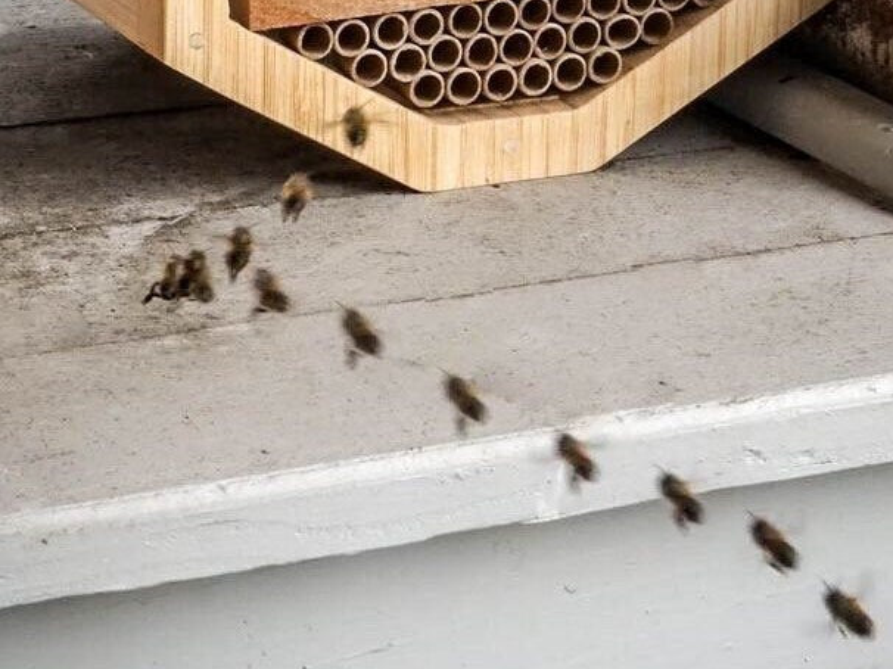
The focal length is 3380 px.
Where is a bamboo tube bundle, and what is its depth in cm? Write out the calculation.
Pixel: (507, 40)
Edges: (279, 40), (718, 0)
Span in pixels = sqrt((718 - 279)^2 + (40 - 0)^2) = 441 px
Real span: about 11.1 cm
Depth = focal length * real span / span in pixels = 3380 * 11.1 / 441 = 85.1 cm
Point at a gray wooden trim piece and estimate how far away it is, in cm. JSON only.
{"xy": [868, 142], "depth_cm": 85.9}
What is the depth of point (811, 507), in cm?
77.1
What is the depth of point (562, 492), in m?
0.737
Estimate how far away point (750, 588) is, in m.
0.765
